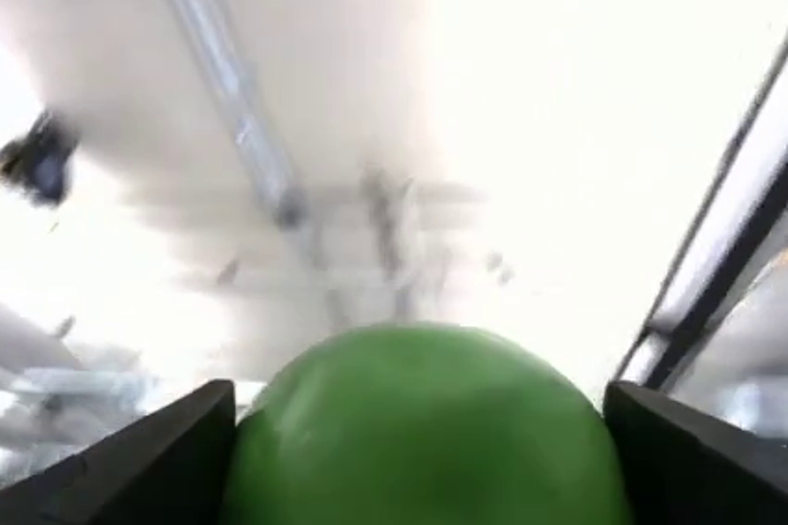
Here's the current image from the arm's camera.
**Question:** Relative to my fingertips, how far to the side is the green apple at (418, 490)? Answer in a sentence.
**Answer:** My estimate is 4 mm left.

